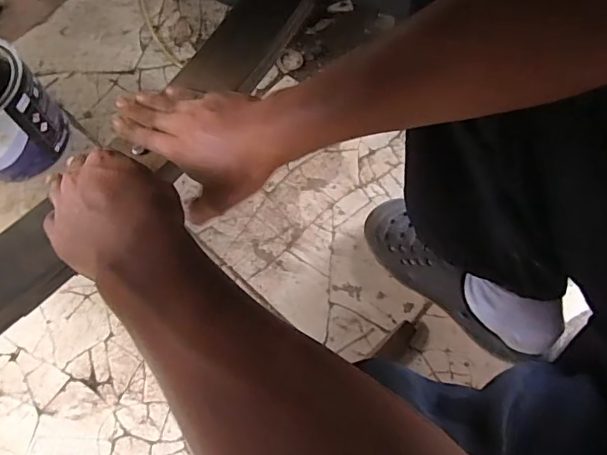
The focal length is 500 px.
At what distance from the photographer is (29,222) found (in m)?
0.430

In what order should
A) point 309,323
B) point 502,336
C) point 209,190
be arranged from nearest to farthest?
point 209,190 → point 502,336 → point 309,323

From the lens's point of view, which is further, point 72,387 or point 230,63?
point 72,387

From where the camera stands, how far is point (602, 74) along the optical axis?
0.288 m

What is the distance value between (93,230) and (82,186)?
0.037 meters

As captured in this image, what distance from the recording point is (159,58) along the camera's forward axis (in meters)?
0.807

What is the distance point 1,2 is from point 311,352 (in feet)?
2.990

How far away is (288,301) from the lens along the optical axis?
2.210 feet

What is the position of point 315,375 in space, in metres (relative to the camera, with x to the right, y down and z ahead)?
(0.005, 0.062, 0.211)

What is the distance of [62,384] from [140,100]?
0.389 m

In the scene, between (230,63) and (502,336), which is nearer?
(230,63)

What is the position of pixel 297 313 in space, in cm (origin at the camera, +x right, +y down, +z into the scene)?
(-0.9, 11.4, 66.8)

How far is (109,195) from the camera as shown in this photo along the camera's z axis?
12.01 inches

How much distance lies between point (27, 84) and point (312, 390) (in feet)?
2.053

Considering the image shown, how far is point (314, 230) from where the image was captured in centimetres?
70.8

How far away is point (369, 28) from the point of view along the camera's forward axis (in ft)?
2.787

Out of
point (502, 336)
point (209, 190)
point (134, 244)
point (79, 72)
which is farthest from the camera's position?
point (79, 72)

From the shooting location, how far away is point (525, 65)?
0.299 meters

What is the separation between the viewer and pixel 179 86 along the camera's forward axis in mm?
490

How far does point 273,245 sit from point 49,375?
33.9cm

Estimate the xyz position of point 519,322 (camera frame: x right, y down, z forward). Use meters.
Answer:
(0.231, 0.102, 0.559)

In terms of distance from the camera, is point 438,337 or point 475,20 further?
point 438,337

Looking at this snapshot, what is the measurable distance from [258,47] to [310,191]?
0.260 m
